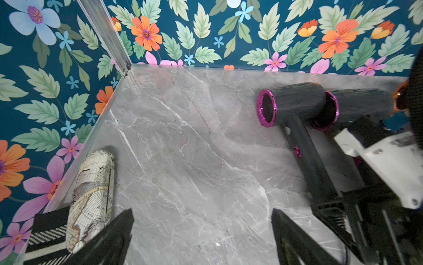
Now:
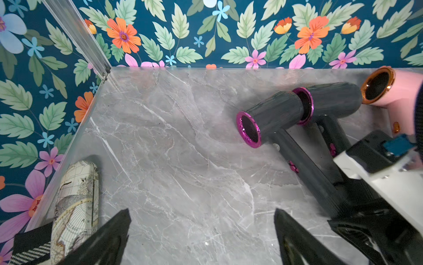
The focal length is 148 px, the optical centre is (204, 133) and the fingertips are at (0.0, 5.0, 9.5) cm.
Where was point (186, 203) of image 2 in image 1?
[199, 201]
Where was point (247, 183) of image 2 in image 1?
[262, 187]
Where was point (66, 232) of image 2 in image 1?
[82, 217]
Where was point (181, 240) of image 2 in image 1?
[192, 238]
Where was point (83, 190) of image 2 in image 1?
[100, 177]
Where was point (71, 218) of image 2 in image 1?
[87, 203]
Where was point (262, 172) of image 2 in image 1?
[279, 177]
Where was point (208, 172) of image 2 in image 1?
[222, 172]
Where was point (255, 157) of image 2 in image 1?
[271, 161]
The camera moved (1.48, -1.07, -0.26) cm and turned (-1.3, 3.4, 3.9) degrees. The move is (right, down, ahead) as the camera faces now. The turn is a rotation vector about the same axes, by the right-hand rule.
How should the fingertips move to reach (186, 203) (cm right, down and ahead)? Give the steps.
In image 1: (199, 201)
Lens distortion: small
With the camera's turn undone = (199, 201) rotated by (1.3, -3.4, -3.9) degrees = (195, 198)
Parallax in x = 195 - 186 = 9 px, too small to triangulate
Depth ≈ 27.5 cm
Right of the camera ≈ -3.3 cm
Down from the camera ≈ 12.2 cm
From the fingertips = (right, down, depth) - fingertips = (-3.3, 12.2, 27.5) - (0.0, 5.0, 9.5) = (-3.3, 7.2, 18.0) cm
Is that point where the fingertips would close? no
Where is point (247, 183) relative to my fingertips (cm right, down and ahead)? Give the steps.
In image 1: (262, 187)
Lens distortion: small
With the camera's turn undone = (262, 187) rotated by (1.3, -3.4, -3.9) degrees = (255, 178)
Parallax in x = 255 - 247 = 8 px, too small to triangulate
Depth ≈ 28.7 cm
Right of the camera ≈ 8.2 cm
Down from the camera ≈ 9.1 cm
From the fingertips = (right, down, depth) - fingertips = (8.2, 9.1, 28.7) - (0.0, 5.0, 9.5) = (8.2, 4.1, 19.2) cm
Is that point where the fingertips would close? no
